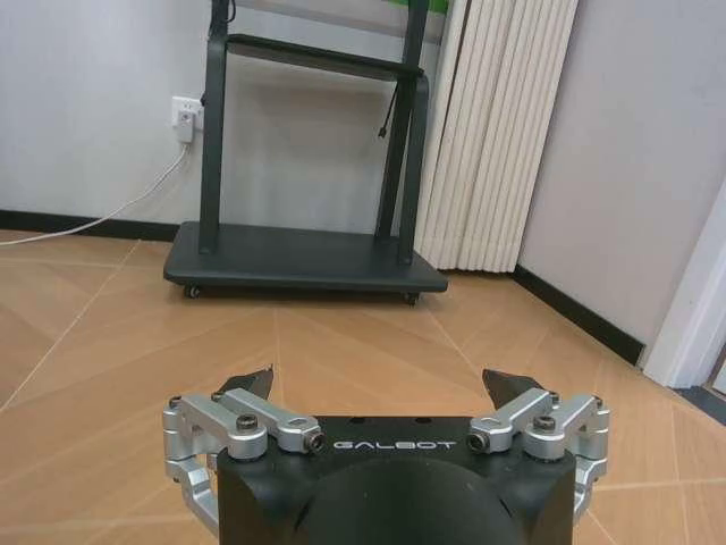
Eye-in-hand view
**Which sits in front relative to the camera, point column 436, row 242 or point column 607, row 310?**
point column 607, row 310

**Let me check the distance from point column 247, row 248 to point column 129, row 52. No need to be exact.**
~0.6 m

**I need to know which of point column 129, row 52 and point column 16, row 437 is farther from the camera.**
point column 129, row 52

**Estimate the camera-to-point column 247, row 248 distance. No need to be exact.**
~1.2 m

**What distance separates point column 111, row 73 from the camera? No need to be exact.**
~1.2 m

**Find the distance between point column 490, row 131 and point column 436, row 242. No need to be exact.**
~0.4 m

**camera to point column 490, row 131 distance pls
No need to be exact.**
~1.3 m

